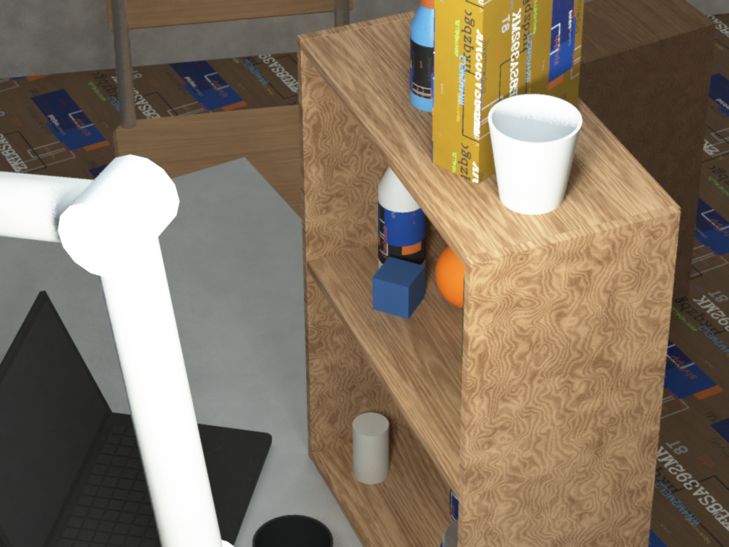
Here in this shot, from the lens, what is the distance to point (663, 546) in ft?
11.986

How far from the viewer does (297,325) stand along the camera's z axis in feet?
9.565

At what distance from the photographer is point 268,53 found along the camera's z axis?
493.8 cm

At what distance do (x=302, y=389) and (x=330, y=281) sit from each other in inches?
13.84

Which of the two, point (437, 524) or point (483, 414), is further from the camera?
point (437, 524)

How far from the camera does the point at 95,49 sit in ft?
15.942

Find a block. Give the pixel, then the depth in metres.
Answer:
[398, 287], 2.410 metres

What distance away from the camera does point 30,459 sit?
2.560 m

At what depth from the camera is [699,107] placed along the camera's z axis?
3943 mm

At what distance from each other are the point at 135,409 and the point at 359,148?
0.506 meters

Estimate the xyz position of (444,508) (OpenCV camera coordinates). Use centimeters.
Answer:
(9.5, 27.9, 260.9)

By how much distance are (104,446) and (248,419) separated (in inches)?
7.35

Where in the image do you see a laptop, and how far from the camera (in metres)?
(92, 452), 2.693 metres

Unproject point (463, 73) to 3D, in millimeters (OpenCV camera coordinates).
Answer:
(93, -187, 2066)

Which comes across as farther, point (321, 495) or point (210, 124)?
point (210, 124)

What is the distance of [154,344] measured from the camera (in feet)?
6.672

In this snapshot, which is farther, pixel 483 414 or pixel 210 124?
pixel 210 124

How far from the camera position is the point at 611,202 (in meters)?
2.098

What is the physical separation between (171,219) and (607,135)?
466mm
